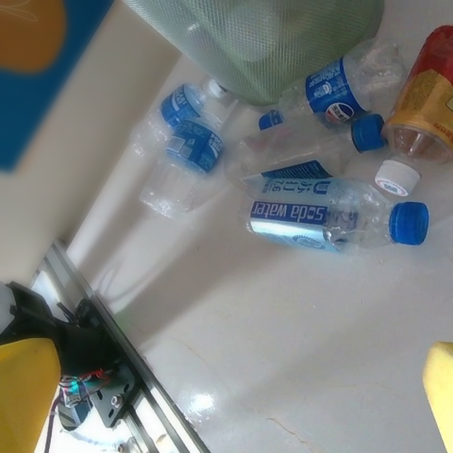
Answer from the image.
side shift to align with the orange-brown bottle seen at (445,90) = Right by 15 centimeters.
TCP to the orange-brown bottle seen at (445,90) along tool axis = 22 centimeters.
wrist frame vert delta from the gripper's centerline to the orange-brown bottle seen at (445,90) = Up by 4 centimeters.
